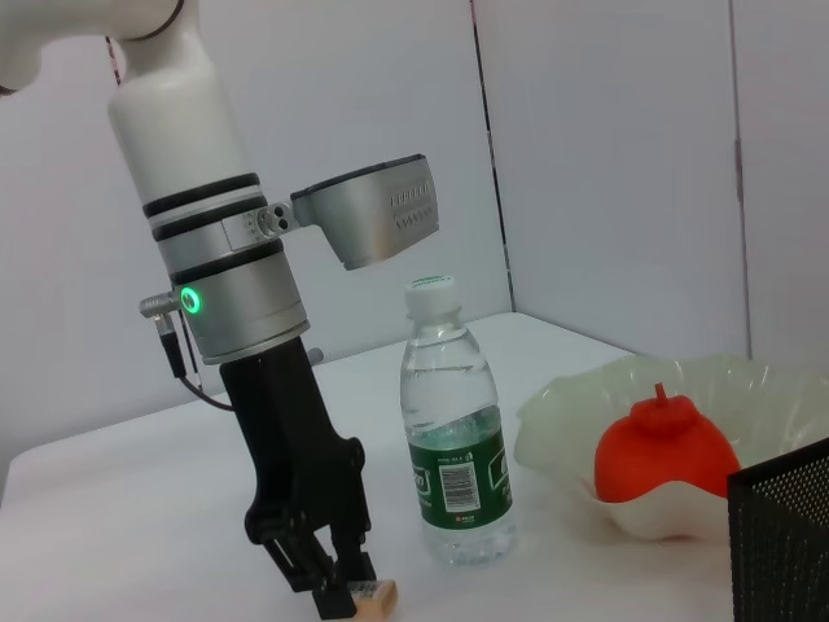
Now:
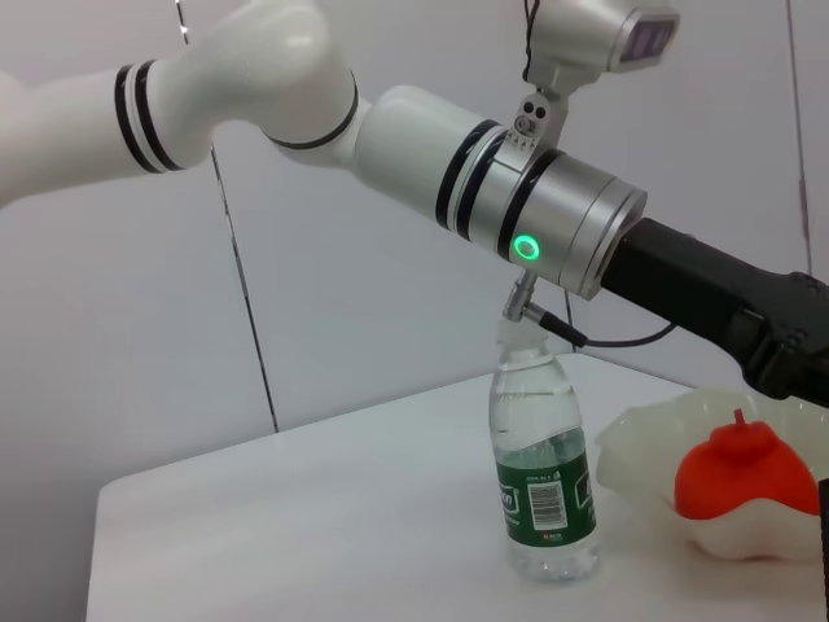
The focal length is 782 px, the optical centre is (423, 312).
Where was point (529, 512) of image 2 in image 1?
[440, 494]
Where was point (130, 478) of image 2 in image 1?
[42, 449]
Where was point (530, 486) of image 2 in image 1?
[441, 468]
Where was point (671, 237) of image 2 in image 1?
moved
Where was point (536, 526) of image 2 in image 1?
[449, 508]
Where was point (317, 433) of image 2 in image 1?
hidden
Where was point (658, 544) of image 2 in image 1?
[577, 522]
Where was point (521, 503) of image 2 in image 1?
[433, 485]
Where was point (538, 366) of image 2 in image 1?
[451, 340]
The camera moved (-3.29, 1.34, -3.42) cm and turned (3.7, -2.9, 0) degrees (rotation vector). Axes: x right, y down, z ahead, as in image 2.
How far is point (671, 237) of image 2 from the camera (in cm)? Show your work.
Same point in image 1: it moved, so can't triangulate
Estimated depth ≈ 40.0 cm
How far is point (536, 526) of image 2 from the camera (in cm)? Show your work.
Same point in image 1: (449, 508)
Lens distortion: small
With the camera's turn undone = (449, 508) rotated by (-3.7, 2.9, 0) degrees = (490, 563)
Parallax in x = 490 - 536 = -46 px
Pixels from centre = 490 - 423 = 67 px
Depth = (focal length · move right - pixels from centre · move ahead) / parallax = (782 · (-3.29) - 67 · (-3.42)) / (-46) = (-2572.78 - (-229.14)) / (-46) = -2343.64 / (-46) = 50.9 cm
